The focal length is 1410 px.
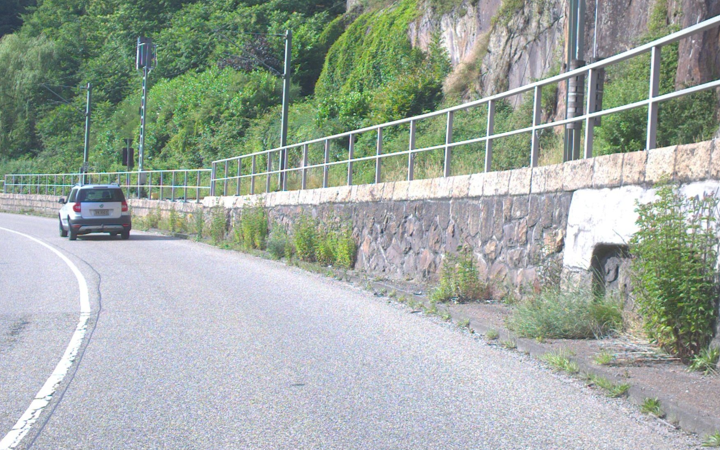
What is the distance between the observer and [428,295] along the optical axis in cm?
1894

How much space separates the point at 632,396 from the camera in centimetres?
1001

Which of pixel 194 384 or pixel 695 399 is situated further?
pixel 194 384

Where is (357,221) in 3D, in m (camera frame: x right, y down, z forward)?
(-0.04, -0.06, 25.16)

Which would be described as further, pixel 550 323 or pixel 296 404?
pixel 550 323

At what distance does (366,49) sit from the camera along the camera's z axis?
79.9 m

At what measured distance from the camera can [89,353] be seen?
13.5 metres

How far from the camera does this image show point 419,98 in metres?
53.8

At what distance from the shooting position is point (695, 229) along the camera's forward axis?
11340 millimetres

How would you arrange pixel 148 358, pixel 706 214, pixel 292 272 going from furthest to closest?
1. pixel 292 272
2. pixel 148 358
3. pixel 706 214

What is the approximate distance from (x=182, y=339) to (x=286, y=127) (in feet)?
170

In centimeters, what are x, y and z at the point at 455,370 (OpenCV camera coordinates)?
(82, 124, 1206)

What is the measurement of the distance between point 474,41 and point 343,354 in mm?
50753

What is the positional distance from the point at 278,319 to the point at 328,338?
2.09m

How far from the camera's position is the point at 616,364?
11062mm

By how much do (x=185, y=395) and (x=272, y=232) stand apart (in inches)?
860

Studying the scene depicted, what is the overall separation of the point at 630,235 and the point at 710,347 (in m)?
2.53

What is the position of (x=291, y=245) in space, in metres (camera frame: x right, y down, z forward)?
(-1.43, 0.42, 29.34)

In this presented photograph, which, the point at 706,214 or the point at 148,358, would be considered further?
the point at 148,358

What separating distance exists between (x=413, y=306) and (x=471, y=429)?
9.30 metres

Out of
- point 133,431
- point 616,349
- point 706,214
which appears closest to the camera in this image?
point 133,431

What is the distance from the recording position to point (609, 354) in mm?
12291

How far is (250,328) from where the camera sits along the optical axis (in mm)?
15800
